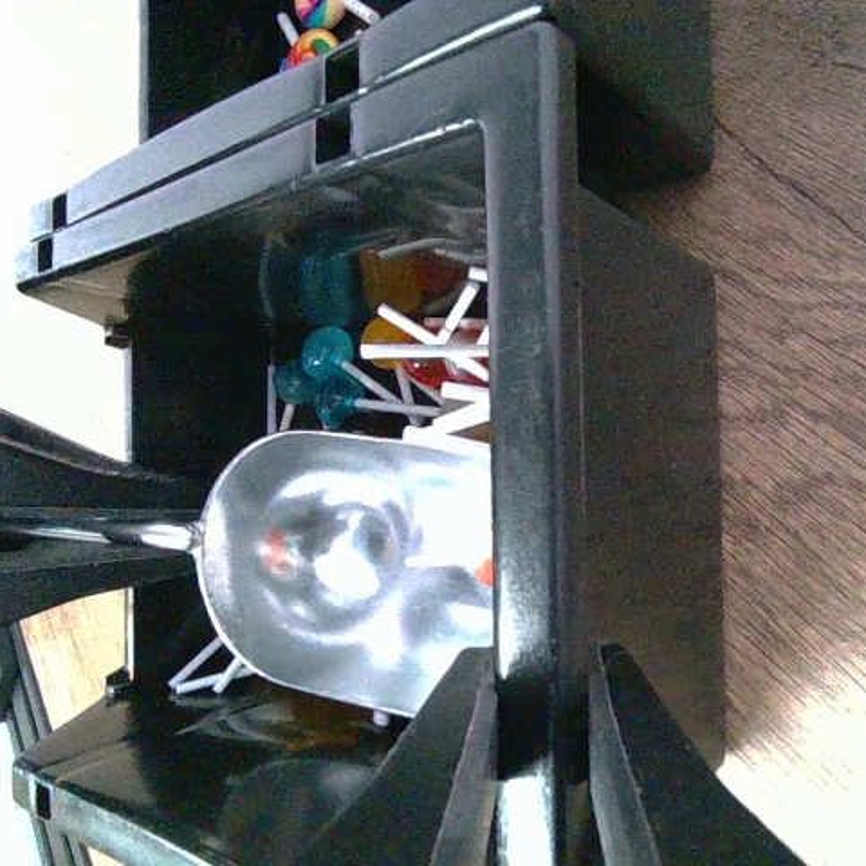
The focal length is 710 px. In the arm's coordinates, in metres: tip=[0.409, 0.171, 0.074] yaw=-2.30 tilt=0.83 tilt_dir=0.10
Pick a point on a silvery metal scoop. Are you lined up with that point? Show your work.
Silvery metal scoop: pixel (338, 545)
Spot straight below the gripper: (666, 643)
Offset right in the picture ≈ -0.082 m
Offset up in the picture ≈ 0.014 m
Picture right, in the arm's axes = (cos(yaw), sin(yaw)) = (cos(-2.30), sin(-2.30)) = (-0.666, -0.746)
Picture up, in the arm's axes = (-sin(yaw), cos(yaw)) = (0.746, -0.666)
Move = offset right × picture right + offset up × picture up = -0.082 × (-0.666, -0.746) + 0.014 × (0.746, -0.666) = (0.065, 0.052) m
New position = tip + move = (0.409, 0.171) + (0.065, 0.052) = (0.474, 0.223) m
Length of the move = √(0.065² + 0.052²) = 0.083 m
Lined up (within 0.02 m)? 0.083 ≥ 0.02, so no
